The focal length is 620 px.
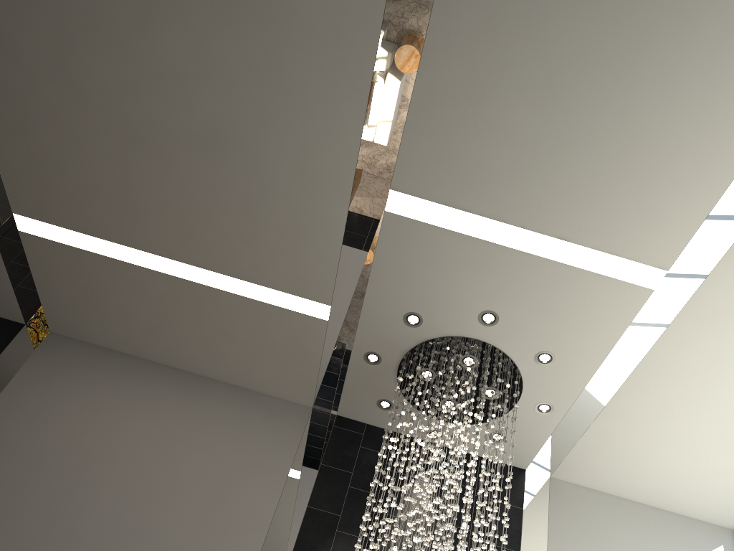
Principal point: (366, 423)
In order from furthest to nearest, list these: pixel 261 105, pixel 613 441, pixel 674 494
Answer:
pixel 674 494 → pixel 613 441 → pixel 261 105

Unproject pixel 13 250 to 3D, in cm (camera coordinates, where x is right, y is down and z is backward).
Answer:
(-364, -179, -637)

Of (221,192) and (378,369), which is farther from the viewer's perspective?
(378,369)

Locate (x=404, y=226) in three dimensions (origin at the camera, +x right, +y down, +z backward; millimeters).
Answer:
(315, -1656, -5182)

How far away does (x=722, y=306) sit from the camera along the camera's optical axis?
5116 millimetres

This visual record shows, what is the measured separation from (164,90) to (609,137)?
3.31 metres

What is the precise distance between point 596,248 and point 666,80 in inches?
50.3

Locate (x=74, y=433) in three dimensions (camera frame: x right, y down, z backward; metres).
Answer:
(-3.08, 0.10, -6.52)

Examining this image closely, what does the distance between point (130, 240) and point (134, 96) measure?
56.9 inches

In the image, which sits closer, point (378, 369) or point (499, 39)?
point (499, 39)

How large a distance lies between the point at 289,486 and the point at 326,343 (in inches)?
61.7

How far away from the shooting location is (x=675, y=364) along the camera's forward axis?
568 cm

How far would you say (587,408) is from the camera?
20.8 feet

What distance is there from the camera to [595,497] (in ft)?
23.8

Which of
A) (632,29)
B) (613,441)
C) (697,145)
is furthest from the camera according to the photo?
(613,441)

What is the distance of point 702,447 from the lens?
6412mm

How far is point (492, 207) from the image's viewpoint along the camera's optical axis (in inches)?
192

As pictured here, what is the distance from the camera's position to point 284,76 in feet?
14.6

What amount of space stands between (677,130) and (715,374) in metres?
2.39

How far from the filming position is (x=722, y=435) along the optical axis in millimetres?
6228

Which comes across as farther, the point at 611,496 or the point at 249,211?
the point at 611,496

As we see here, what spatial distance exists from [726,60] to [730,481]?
4.44m

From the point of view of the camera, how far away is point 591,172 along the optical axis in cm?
451
